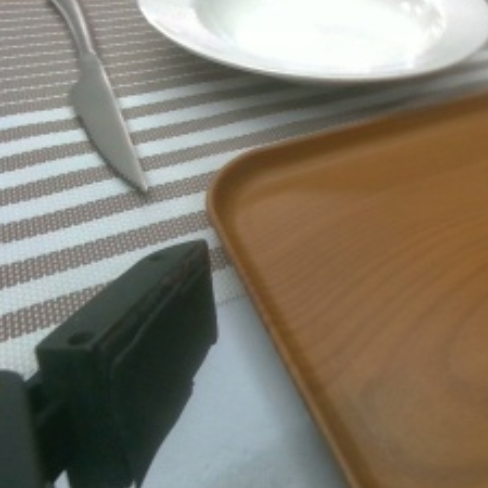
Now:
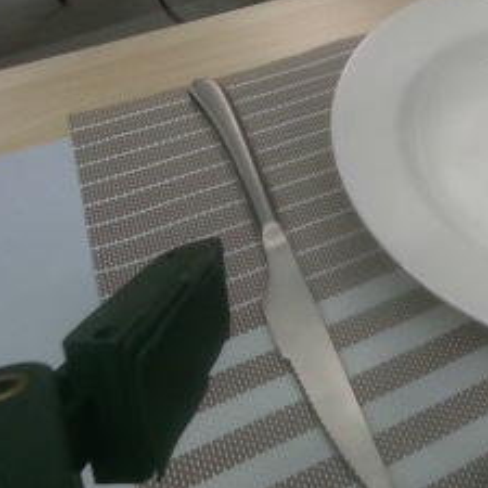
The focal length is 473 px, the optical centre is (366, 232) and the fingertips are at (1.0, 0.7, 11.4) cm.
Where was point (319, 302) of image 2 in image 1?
[119, 98]
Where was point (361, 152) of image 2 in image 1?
[164, 8]
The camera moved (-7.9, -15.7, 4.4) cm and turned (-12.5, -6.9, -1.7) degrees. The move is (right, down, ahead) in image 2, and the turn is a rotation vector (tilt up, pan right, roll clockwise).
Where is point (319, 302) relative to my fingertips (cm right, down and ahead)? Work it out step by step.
Match in image 1: (119, 98)
Lens distortion: small
Corrected for the turn = (119, 98) rotated by (12.5, 6.9, 1.7) degrees = (175, -19)
Parallax in y = -19 - 302 = -321 px
Pixels from centre = -19 - 232 = -251 px
Depth = (focal length * move down - pixels from centre * move ahead) / parallax = (473 * (-15.7) - (-251) * 4.4) / (-321) = (-7426.1 - (-1104.4)) / (-321) = -6321.7 / (-321) = 19.7 cm
Right of the camera = (x - centre x) * depth / focal length = (319 - 366) * 19.7 / 473 = -2.0 cm
Down from the camera = (y - centre y) * depth / focal length = (302 - 232) * 19.7 / 473 = 2.9 cm
From the fingertips = (right, down, depth) - fingertips = (-2.0, 2.9, 19.7) - (1.0, 0.7, 11.4) = (-3.0, 2.2, 8.3) cm
Between the fingers? no
